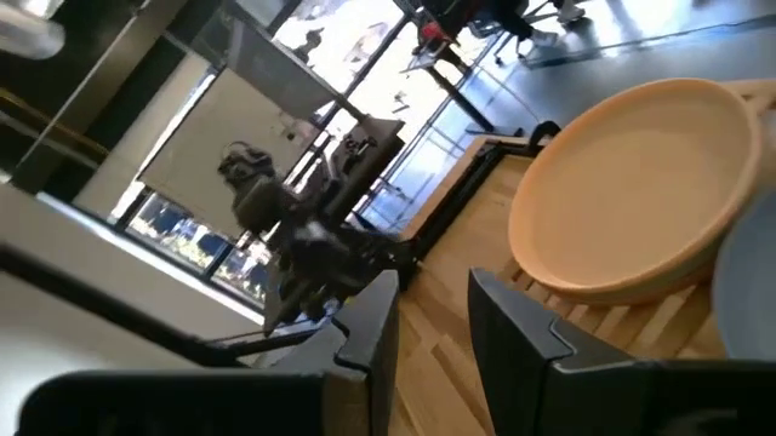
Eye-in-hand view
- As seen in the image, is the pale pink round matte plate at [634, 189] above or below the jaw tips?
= above
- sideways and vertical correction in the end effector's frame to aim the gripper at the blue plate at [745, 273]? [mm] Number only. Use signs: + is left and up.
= -173, -43
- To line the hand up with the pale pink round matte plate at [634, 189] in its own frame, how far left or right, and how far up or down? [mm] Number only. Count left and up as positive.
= -172, -28
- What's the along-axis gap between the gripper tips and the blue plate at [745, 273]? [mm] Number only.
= 86
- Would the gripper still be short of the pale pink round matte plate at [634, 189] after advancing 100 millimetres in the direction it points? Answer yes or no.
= yes
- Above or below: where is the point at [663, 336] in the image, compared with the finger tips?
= below
